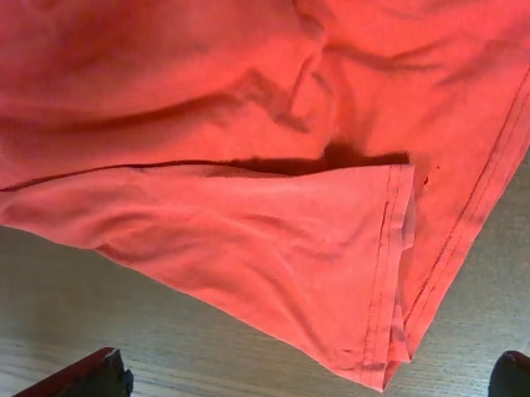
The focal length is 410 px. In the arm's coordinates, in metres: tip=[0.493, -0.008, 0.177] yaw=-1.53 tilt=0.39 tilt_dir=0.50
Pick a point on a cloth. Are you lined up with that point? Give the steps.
Cloth: at (269, 144)
Where the gripper would land: (357, 254)
Gap right in the image ≈ -0.057 m
Gap up in the image ≈ 0.071 m
Image right, in the arm's axes = (cos(yaw), sin(yaw)) = (cos(-1.53), sin(-1.53)) = (0.041, -0.999)
Image up, in the arm's axes = (-sin(yaw), cos(yaw)) = (0.999, 0.041)
Move = gap right * image right + gap up * image up = -0.057 * (0.041, -0.999) + 0.071 * (0.999, 0.041) = (0.069, 0.060) m
Goal = tip + move = (0.493, -0.008) + (0.069, 0.060) = (0.562, 0.052) m
Distance to move = sqrt(0.069^2 + 0.060^2) = 0.091 m
Lined up (within 0.02 m)? 0.091 >= 0.02, so no
